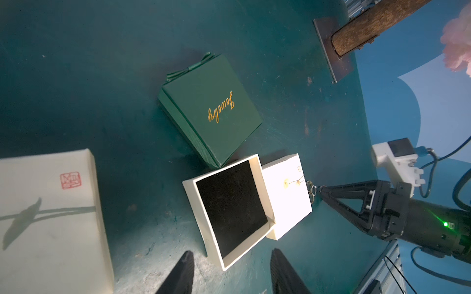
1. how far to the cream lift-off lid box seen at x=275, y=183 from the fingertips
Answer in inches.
5.0 inches
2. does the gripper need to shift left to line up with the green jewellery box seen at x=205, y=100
yes
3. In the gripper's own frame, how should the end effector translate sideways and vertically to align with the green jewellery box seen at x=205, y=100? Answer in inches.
left by 1.0 inches and up by 2.4 inches
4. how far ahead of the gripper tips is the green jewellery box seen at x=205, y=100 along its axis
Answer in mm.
99 millimeters
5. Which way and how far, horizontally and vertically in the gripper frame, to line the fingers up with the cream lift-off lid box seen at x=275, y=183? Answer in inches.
right by 2.1 inches and down by 1.4 inches
